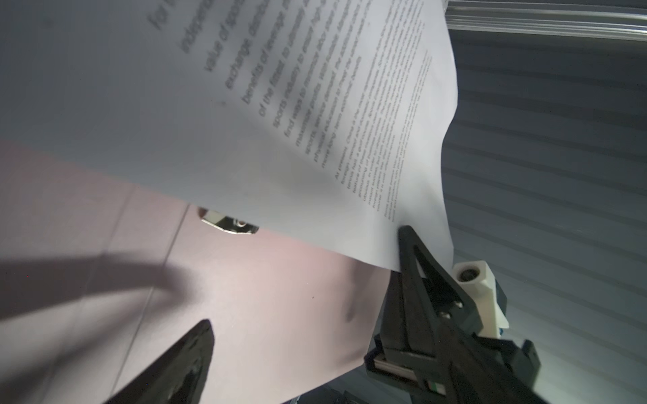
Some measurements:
1. Which is the more faraway one, the surface at (305, 35) or the surface at (257, 367)? Reply in plain English.
The surface at (257, 367), it's more distant.
2. Which is the more faraway one, the surface at (148, 328) or the surface at (376, 139)? Reply in plain English.
The surface at (376, 139), it's more distant.
3. Which is the more faraway one, the surface at (257, 117) or the surface at (413, 331)? Reply in plain English.
The surface at (413, 331), it's more distant.
4. So how far away from us is the surface at (354, 168) in this picture? Reply in plain English.
Its depth is about 5.4 in.
